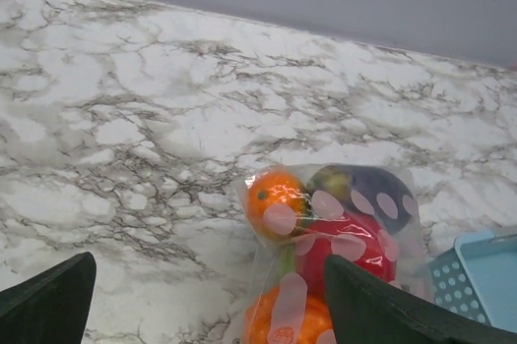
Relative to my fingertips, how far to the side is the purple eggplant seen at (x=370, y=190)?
Right by 5.3 in.

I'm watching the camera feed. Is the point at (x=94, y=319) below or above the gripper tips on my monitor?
Below.

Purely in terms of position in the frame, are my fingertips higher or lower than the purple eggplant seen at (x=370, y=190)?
Lower.

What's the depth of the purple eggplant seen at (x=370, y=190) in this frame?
13.3 in.

